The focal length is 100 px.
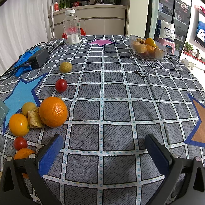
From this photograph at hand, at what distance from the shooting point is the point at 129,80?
0.575 feet

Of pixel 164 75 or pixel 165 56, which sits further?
pixel 165 56

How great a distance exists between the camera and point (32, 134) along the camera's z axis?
0.109 m

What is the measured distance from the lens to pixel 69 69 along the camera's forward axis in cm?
18.9

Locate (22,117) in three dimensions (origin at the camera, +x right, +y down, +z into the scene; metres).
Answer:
(-0.111, 0.019, 0.099)

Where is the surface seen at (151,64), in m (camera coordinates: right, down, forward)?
(0.131, -0.104, 0.222)

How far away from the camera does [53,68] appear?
0.213 metres

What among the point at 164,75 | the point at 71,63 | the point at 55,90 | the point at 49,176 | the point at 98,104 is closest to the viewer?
the point at 49,176

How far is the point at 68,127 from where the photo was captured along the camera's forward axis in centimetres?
11.8

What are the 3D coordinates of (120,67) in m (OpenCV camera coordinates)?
(0.041, -0.079, 0.203)

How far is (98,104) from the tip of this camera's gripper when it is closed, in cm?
4.2

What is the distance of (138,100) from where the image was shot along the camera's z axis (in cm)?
14.3

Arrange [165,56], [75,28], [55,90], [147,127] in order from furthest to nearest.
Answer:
1. [75,28]
2. [165,56]
3. [55,90]
4. [147,127]

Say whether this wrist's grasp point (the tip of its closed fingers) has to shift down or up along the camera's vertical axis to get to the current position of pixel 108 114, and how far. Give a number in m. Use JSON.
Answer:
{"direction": "up", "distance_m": 0.025}

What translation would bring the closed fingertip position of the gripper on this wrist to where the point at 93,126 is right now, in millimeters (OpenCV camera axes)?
(-13, -12, -10)

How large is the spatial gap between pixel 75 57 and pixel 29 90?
149 mm

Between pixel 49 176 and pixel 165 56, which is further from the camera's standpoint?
pixel 165 56

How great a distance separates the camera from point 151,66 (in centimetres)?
21.5

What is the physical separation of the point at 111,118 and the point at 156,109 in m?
0.073

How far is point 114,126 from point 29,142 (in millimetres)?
124

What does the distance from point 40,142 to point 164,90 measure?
0.738 ft

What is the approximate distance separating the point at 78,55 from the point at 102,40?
0.174 metres

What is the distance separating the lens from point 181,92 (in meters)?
0.160

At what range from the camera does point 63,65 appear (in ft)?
0.596

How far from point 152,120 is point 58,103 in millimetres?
125

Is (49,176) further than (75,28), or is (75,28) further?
(75,28)

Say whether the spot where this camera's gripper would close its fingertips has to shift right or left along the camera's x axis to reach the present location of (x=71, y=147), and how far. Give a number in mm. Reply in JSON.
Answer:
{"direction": "left", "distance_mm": 38}
